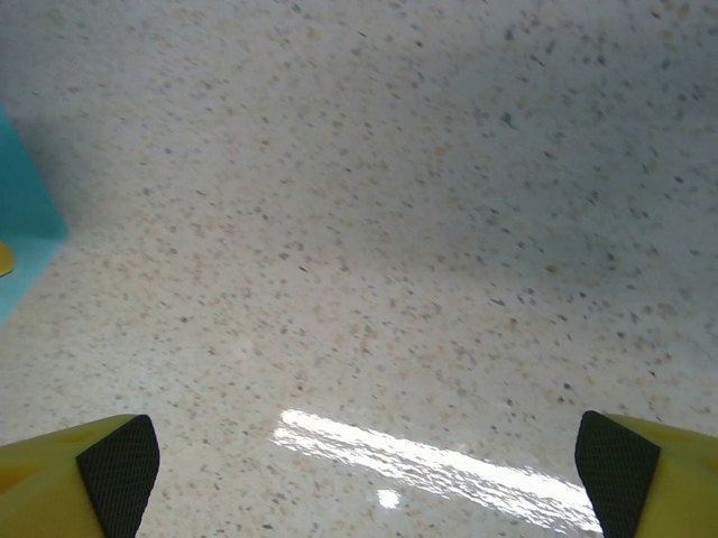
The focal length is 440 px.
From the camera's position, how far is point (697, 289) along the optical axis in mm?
140

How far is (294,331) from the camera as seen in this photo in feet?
0.665

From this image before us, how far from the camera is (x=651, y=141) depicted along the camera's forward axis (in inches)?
5.69

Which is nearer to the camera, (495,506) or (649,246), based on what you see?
(649,246)

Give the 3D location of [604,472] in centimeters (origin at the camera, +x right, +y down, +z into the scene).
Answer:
(4.6, 3.8, 8.2)

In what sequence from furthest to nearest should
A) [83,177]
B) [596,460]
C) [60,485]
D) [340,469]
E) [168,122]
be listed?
[83,177], [168,122], [340,469], [596,460], [60,485]

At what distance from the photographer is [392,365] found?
0.183 m

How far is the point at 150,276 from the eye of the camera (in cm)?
24.0

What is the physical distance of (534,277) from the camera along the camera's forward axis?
0.160 metres

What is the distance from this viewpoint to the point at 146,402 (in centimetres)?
24.3

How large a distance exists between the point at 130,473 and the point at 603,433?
90 millimetres

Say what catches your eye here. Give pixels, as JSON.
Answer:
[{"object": "sheet", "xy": [22, 213]}]

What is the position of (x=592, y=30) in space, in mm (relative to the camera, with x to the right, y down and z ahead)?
(81, -84, 151)

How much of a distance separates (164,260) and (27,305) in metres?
0.129

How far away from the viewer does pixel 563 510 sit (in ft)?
0.515

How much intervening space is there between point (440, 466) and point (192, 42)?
237mm

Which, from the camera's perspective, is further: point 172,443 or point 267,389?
point 172,443

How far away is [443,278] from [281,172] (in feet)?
0.298
